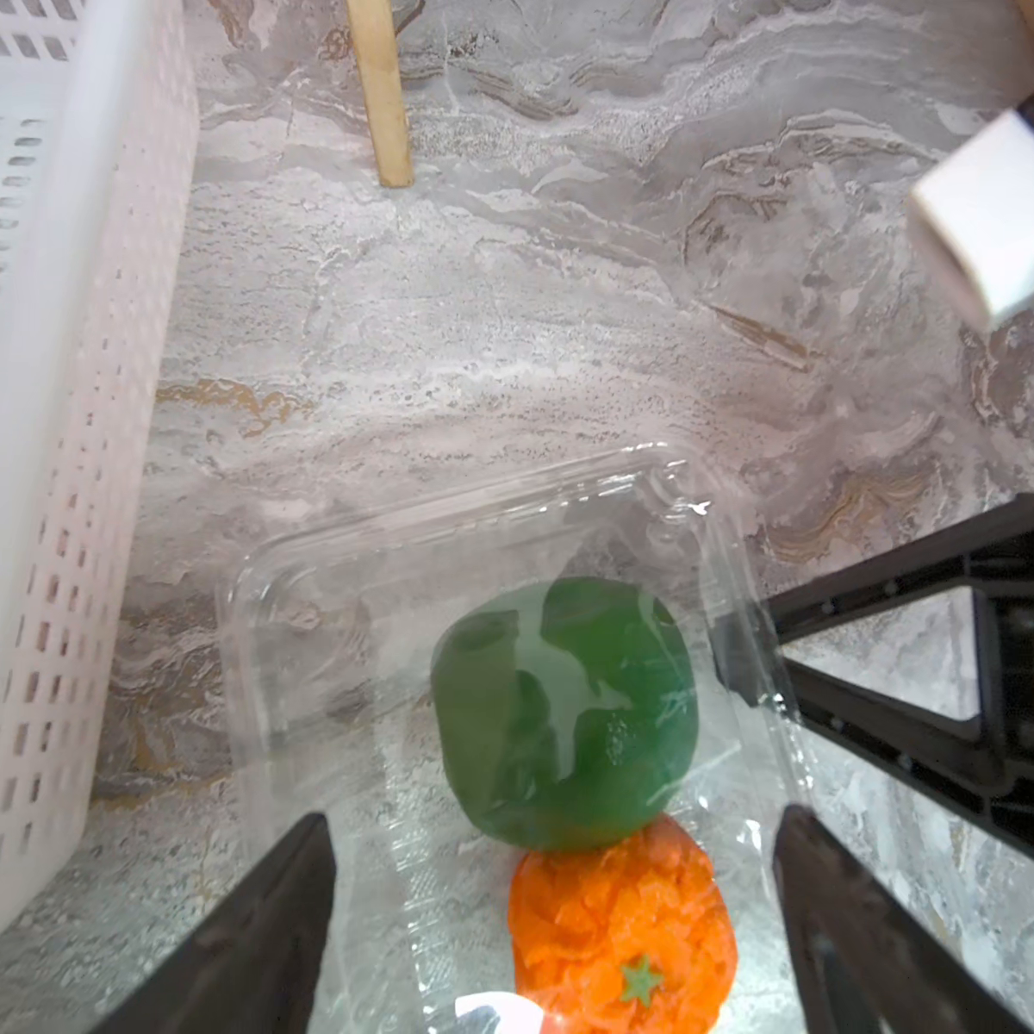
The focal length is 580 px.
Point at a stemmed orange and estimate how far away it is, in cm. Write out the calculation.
Position in the image: (624, 921)
Edges: (512, 946), (729, 918)
Apparent span = √((729 - 512)² + (946 - 918)²) = 219 px
Physical span ≈ 5.3 cm
Depth = focal length · physical span / apparent span = 580 · 5.3 / 219 = 14.0 cm
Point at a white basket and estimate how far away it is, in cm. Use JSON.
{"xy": [31, 537], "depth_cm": 10.4}
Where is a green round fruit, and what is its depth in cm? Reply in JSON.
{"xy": [563, 715], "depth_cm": 13.8}
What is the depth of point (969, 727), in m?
0.140
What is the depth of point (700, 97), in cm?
29.7
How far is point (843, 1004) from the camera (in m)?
0.078
